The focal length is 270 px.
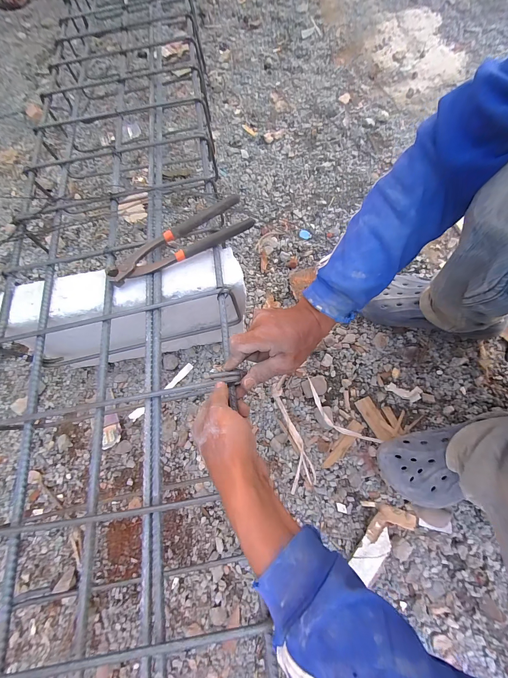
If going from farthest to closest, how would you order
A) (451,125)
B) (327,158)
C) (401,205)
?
(327,158)
(401,205)
(451,125)

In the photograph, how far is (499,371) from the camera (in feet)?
1.667

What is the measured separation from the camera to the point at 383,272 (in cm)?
30.6

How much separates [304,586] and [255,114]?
1072mm

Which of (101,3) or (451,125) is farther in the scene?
(101,3)

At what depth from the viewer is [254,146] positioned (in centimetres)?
79.0

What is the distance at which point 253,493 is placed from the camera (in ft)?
0.751

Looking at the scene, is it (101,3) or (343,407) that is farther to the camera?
(101,3)

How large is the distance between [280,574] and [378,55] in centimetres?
140.3

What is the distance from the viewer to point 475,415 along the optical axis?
485 millimetres

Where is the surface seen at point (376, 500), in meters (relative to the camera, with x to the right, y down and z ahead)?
(0.205, 0.270, 0.453)

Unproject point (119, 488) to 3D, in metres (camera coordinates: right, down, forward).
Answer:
(-0.244, 0.271, 0.490)

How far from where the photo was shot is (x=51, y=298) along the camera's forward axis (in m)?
0.402

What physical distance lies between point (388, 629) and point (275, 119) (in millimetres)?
1077

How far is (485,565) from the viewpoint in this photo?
0.410 metres

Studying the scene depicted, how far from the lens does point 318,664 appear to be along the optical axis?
0.556 ft

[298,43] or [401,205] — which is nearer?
[401,205]

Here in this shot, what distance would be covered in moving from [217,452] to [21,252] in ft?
2.514

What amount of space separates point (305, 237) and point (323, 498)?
56.0cm

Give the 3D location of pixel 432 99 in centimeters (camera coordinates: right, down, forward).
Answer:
(54.5, -73.0, 82.7)

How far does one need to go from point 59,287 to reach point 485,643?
805mm

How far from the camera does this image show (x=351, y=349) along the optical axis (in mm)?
541

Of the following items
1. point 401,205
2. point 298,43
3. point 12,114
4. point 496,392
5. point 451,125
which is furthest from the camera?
point 298,43
